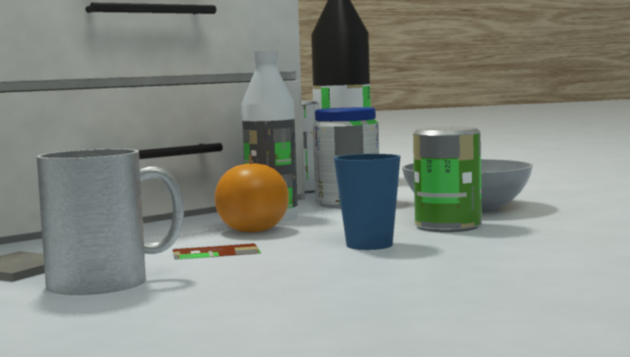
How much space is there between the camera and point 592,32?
158.15 inches

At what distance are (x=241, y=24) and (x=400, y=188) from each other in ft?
1.17

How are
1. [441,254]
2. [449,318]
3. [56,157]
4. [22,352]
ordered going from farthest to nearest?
[441,254], [56,157], [449,318], [22,352]

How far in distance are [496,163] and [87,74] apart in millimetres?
531

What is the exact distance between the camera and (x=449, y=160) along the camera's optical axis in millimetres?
967

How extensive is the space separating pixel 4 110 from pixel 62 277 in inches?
11.79

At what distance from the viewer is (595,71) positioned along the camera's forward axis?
4.04m

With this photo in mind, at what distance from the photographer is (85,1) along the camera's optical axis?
1.03m

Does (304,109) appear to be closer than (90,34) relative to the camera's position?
No

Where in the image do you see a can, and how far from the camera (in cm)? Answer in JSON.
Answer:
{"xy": [447, 178], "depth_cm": 96.9}

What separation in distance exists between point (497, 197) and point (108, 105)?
0.47 m

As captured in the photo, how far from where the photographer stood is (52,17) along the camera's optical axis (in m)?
1.00

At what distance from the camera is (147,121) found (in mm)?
1090

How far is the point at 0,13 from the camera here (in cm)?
96.8

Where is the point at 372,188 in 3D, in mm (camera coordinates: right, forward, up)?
(56, 885, -10)

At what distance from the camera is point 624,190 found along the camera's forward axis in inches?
49.38

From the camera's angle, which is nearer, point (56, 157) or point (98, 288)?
point (98, 288)

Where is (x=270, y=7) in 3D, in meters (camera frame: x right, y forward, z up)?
(-0.058, 1.194, 0.226)

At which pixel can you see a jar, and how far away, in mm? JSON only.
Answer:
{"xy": [339, 140], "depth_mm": 1157}
